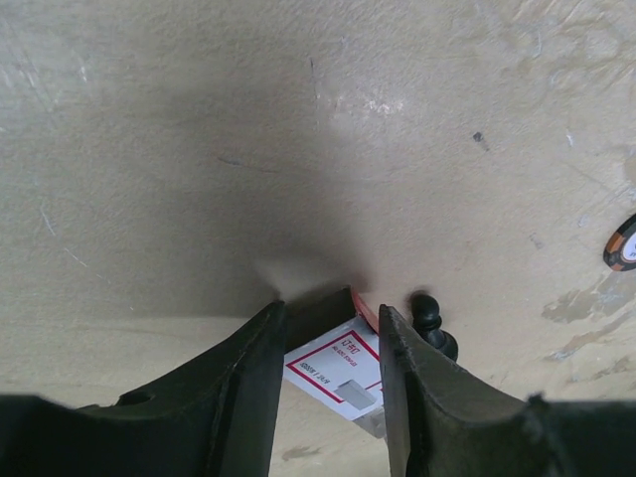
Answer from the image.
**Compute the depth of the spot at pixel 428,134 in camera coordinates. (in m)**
0.116m

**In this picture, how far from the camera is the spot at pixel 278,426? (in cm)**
20.7cm

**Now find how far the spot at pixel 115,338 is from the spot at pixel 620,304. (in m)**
0.235m

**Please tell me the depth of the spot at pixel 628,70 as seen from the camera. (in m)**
0.116m

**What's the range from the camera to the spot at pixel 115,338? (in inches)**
5.6in

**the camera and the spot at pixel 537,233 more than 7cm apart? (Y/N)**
Y

